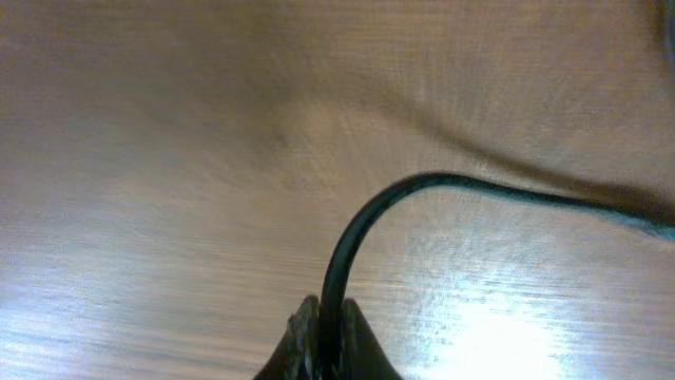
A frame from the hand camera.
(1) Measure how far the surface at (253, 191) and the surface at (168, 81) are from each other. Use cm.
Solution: 5.6 cm
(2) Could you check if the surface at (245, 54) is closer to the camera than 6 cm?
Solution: no
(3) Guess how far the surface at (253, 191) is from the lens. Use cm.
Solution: 14.4 cm
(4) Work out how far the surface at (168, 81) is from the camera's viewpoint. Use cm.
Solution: 13.7 cm
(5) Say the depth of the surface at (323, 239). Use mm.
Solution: 146 mm
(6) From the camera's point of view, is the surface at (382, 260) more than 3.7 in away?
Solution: yes
